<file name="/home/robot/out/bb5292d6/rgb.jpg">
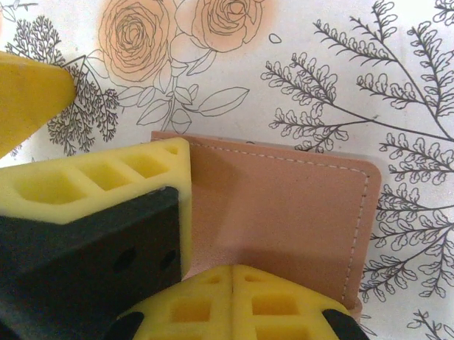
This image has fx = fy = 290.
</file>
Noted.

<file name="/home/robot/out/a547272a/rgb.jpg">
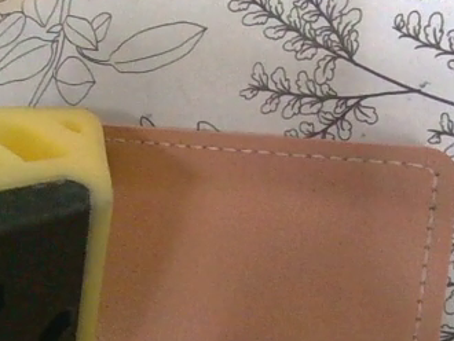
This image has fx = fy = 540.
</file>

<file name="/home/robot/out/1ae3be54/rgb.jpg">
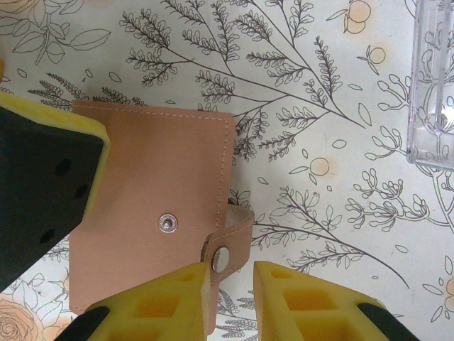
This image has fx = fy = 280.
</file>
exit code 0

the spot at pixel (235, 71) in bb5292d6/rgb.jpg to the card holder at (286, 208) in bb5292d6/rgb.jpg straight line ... 2.0 inches
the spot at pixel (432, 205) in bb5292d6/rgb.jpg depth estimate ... 3.2 inches
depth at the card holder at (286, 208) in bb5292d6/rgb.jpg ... 3.6 inches
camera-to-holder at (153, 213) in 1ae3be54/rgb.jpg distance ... 5.0 inches
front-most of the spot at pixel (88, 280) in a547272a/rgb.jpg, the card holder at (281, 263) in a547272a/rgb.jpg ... the spot at pixel (88, 280) in a547272a/rgb.jpg
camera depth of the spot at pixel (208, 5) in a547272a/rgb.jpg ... 4.1 inches
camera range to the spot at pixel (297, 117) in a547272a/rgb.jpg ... 4.0 inches
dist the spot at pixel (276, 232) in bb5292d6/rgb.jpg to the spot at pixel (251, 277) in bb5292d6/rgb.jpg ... 0.7 inches
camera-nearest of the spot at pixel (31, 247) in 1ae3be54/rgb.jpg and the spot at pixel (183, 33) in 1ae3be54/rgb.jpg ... the spot at pixel (31, 247) in 1ae3be54/rgb.jpg
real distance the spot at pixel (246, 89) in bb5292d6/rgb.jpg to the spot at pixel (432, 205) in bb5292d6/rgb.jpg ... 2.6 inches
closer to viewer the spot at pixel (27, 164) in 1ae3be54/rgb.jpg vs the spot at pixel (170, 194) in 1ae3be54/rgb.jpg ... the spot at pixel (27, 164) in 1ae3be54/rgb.jpg
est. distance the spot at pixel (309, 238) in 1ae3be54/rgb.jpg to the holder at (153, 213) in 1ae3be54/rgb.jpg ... 3.1 inches
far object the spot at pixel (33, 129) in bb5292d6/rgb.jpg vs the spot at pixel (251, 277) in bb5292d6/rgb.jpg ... the spot at pixel (33, 129) in bb5292d6/rgb.jpg
